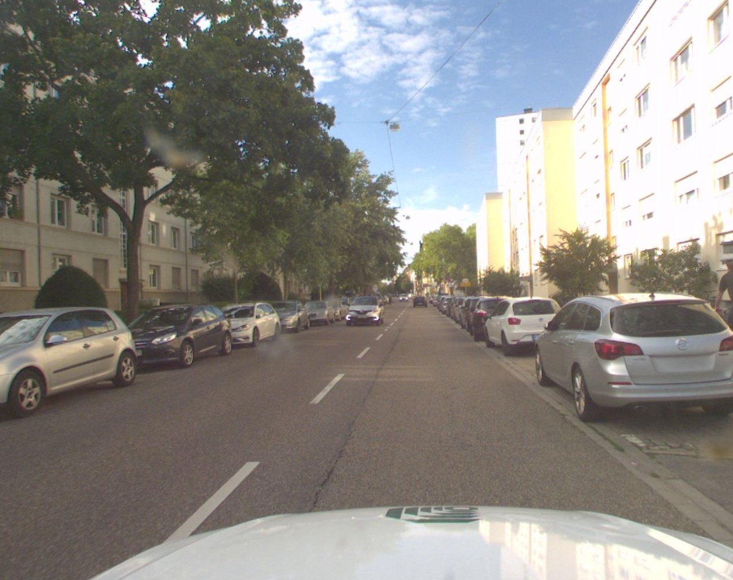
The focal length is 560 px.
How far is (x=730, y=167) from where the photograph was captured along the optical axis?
63.8ft

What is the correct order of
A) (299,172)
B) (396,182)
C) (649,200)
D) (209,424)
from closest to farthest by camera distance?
(209,424) → (299,172) → (649,200) → (396,182)

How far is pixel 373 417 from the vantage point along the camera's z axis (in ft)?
23.7

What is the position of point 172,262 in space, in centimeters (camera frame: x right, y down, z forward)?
(-1428, -204, 4407)

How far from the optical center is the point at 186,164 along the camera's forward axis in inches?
605

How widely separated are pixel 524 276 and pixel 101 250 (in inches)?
1674

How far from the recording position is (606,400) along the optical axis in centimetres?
579

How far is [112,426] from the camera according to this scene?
697 cm

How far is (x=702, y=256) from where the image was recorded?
21753mm

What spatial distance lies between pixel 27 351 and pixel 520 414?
264 inches

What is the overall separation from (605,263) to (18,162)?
26.8 m

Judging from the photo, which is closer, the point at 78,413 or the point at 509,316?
the point at 78,413

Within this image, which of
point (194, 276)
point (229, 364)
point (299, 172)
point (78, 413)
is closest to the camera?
point (78, 413)

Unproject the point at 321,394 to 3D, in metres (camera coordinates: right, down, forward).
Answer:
(-0.66, 1.61, 8.94)

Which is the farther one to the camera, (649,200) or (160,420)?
(649,200)

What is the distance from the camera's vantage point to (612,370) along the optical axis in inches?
229

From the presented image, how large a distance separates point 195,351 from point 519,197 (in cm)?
5321

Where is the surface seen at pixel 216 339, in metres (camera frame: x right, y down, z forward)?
(-3.83, 1.27, 15.32)

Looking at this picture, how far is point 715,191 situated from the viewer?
20360mm

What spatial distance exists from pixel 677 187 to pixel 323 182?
1609 cm

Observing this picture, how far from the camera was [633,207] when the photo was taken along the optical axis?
29.9 metres

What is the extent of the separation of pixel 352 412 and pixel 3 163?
617 inches

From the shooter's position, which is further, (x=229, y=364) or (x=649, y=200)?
(x=649, y=200)
